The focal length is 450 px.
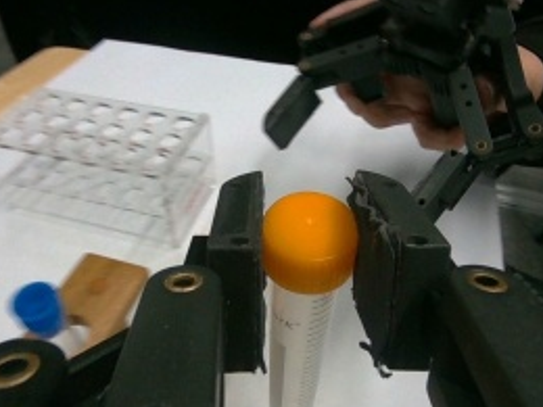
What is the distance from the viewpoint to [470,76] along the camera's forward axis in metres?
0.217

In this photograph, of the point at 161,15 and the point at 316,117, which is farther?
the point at 161,15

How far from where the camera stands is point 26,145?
0.323 m

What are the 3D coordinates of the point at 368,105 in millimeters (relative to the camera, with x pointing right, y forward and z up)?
(61, 287, 62)

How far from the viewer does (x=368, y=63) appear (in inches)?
9.92

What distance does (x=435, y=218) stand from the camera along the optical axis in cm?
20.6

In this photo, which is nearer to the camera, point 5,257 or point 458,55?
point 458,55

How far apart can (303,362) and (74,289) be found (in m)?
0.137

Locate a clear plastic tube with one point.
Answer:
(303,299)

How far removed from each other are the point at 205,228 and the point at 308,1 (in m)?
0.779

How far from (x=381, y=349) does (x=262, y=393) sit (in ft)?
0.663

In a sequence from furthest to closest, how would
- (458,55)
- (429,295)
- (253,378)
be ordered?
(253,378) → (458,55) → (429,295)

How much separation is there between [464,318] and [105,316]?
0.570ft

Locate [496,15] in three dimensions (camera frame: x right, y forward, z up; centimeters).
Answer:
(10.7, 21.6, 9.0)

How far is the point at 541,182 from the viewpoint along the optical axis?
54.53 inches

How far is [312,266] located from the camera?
0.081 m

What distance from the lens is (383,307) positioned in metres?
0.078

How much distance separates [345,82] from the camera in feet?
0.860
